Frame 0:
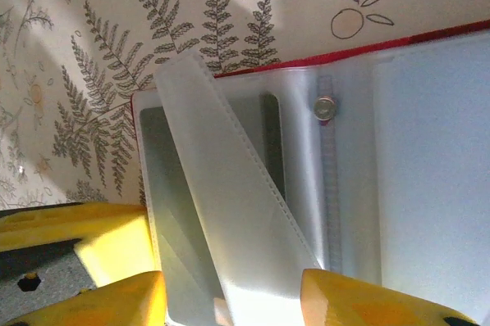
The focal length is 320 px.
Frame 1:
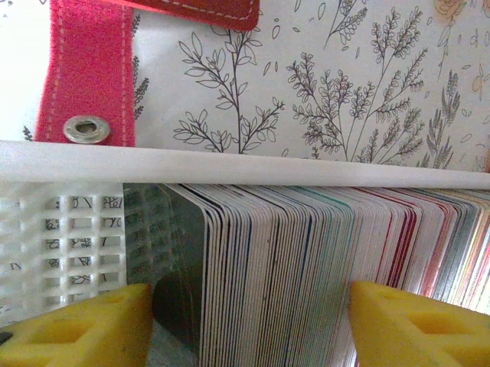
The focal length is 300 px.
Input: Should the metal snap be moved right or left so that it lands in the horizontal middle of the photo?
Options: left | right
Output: right
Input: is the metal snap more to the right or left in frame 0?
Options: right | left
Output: right
